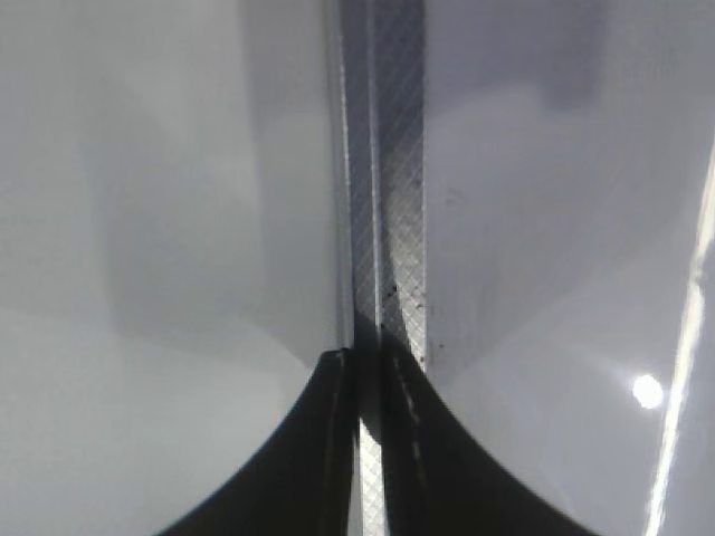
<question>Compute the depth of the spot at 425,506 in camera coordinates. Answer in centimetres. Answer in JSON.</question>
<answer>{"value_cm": 6.6}</answer>
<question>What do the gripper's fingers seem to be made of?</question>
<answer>Probably black plastic or rubber</answer>
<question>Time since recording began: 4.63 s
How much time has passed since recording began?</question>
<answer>4.63 s</answer>
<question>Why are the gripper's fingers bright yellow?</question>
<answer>They aren't yellow; the gripper's fingers are black.</answer>
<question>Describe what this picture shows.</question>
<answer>A close-up view of smooth grey surfaces with a patterned strip running down between them, and the dark tips of a gripper reaching in from the bottom.</answer>
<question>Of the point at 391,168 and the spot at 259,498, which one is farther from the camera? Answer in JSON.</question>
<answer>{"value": "point at 391,168"}</answer>
